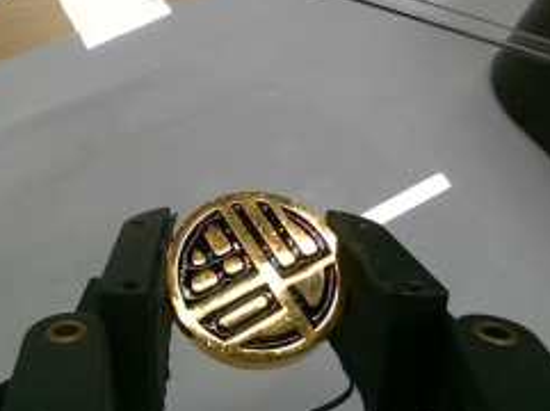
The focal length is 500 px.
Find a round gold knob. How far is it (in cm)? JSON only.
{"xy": [249, 263], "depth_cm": 9.1}
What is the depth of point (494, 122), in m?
0.242
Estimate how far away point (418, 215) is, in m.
0.215
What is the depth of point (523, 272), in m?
0.203
